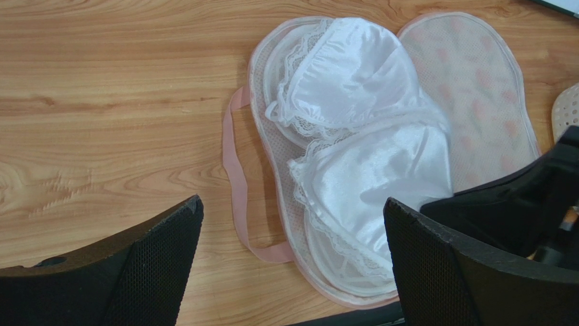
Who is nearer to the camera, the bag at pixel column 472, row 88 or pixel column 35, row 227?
Looks like pixel column 35, row 227.
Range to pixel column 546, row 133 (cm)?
Roughly 42.7 cm from the viewpoint.
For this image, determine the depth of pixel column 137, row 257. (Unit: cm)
The depth is 8.8 cm.
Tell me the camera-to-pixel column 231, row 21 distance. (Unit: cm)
Depth: 36.0 cm.
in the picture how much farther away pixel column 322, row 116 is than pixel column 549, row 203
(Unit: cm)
14.1 cm more distance.
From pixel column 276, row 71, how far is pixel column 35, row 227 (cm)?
approx 28.0 cm
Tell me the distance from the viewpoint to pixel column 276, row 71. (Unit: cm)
It's 33.5 cm away.
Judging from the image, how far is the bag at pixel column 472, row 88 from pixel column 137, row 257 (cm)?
The distance is about 45.2 cm.
